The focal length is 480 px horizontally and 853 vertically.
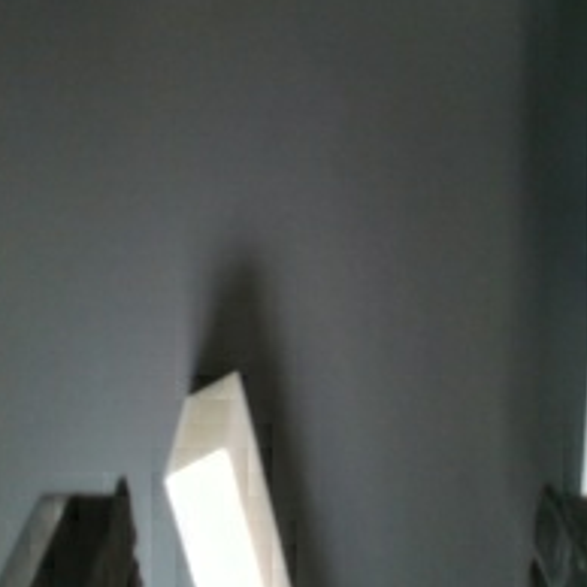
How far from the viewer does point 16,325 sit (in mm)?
177

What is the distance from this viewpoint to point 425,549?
0.192 meters

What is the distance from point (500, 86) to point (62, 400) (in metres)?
0.169

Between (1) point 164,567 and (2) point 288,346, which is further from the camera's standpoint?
(1) point 164,567

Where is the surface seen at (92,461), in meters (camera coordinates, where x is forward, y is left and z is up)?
(0.188, 0.078, -0.037)

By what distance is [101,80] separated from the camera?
0.159 metres

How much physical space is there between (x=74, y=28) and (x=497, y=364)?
0.526 feet

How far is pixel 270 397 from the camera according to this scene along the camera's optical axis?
18.1 centimetres

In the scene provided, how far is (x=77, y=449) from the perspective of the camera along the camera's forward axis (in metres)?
0.187

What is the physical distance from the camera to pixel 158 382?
0.181 meters

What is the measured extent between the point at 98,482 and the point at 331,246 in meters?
0.105

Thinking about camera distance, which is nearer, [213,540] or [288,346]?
[213,540]

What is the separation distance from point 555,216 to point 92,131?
15.9 centimetres

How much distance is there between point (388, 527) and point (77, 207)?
13.5 cm

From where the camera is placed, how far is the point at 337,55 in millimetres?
155

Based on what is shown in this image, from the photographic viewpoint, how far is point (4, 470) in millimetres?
190

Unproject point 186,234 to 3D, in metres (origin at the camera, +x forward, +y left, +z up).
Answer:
(0.169, 0.038, 0.012)

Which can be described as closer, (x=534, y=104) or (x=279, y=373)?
(x=534, y=104)

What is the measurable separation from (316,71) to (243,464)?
7.8cm

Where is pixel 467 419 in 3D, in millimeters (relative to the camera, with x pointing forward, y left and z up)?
(180, -66, -27)

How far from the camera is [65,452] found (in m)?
0.187
